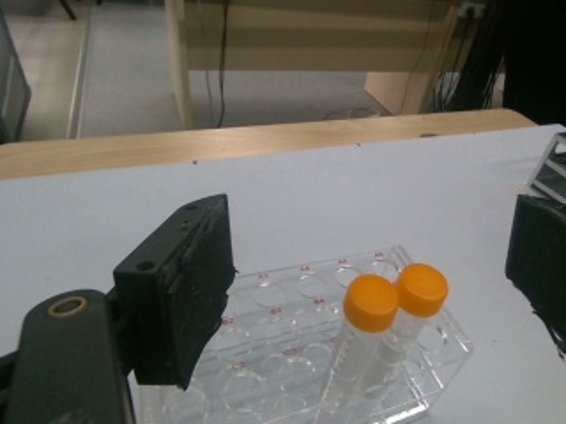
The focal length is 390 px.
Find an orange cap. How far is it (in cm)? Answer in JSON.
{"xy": [420, 285], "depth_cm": 15.6}
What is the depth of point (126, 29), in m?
2.676
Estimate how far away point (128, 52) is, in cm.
235.4
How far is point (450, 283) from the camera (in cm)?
32.8
